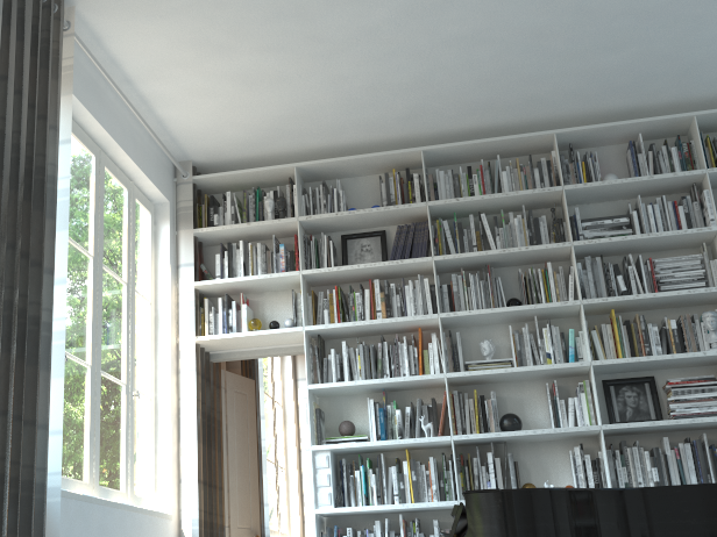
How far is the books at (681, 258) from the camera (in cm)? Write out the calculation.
Edges: (655, 263), (703, 257)
Physical size: about 29.4 cm
Size in the image = sqrt((703 - 655)^2 + (263 - 257)^2) = 48 px
Focal length: about 1030 px
Depth = focal length * physical size / size in the image = 1030 * 29.4 / 48 = 630.9 cm
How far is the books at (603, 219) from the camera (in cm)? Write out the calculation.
Edges: (580, 220), (629, 220)
Physical size: about 31.1 cm
Size in the image = 629 - 580 = 49 px
Depth = focal length * physical size / size in the image = 1030 * 31.1 / 49 = 653.7 cm
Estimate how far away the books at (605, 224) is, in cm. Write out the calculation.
Edges: (581, 226), (630, 222)
Physical size: about 30.9 cm
Size in the image = sqrt((630 - 581)^2 + (226 - 222)^2) = 49 px
Depth = focal length * physical size / size in the image = 1030 * 30.9 / 49 = 649.5 cm
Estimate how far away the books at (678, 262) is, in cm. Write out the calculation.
Edges: (653, 264), (703, 260)
Physical size: about 30.3 cm
Size in the image = sqrt((703 - 653)^2 + (264 - 260)^2) = 50 px
Depth = focal length * physical size / size in the image = 1030 * 30.3 / 50 = 624.2 cm
